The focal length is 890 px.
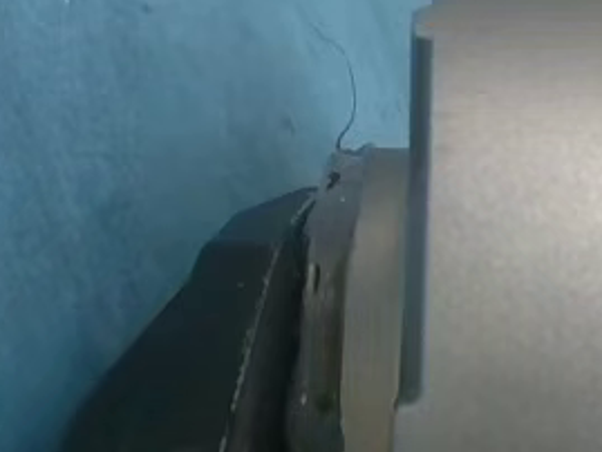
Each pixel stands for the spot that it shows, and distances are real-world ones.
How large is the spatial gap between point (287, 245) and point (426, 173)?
0.074 ft

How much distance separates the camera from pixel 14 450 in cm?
7.6

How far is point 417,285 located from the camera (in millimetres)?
64

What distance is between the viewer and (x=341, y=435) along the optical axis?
2.82 inches

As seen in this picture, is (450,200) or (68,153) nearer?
(450,200)

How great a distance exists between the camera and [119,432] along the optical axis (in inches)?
2.80

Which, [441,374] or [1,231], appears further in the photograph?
[1,231]

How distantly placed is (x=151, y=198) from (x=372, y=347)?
3.8 cm

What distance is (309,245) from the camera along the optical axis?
3.29 inches

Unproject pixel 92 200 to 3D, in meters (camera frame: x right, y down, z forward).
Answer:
(-0.020, -0.003, 0.092)

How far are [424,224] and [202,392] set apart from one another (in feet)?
0.07

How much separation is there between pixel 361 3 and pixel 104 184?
0.324 feet

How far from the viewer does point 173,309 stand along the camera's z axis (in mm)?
82

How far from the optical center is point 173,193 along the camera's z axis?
0.10 m

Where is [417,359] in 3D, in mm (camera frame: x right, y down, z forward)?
(8, 9, 63)

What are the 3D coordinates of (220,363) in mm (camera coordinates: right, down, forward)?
(-6, 11, 72)

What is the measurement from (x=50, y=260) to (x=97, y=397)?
1.5cm

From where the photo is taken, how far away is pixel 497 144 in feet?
0.22

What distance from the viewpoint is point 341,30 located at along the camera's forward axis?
16.4 cm
